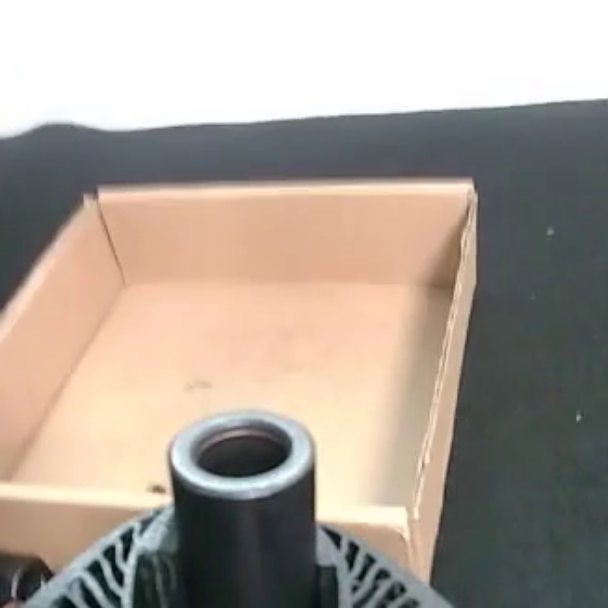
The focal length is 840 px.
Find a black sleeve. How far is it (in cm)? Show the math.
Pixel: (240, 549)
Opposite edges: (177, 552), (314, 555)
Span in the image = sqrt((314 - 177)^2 + (555 - 552)^2) = 137 px
Physical span ≈ 1.9 cm
Depth = focal length * physical span / span in the image = 840 * 1.9 / 137 = 11.6 cm
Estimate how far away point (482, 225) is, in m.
0.345
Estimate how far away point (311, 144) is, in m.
0.421
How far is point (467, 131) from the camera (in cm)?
40.1
